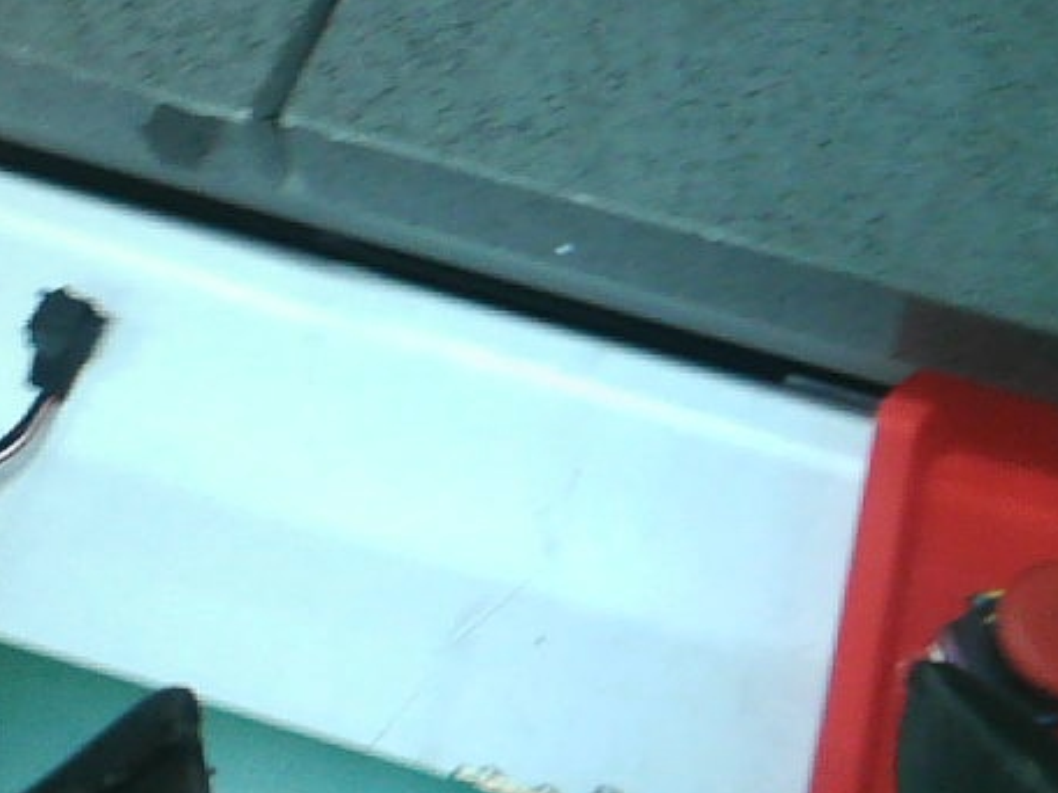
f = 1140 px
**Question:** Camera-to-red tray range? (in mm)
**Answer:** 394 mm

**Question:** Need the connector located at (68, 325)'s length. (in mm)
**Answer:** 35 mm

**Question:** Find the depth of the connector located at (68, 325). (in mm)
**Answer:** 405 mm

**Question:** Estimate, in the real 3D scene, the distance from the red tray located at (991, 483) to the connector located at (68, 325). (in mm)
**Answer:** 326 mm

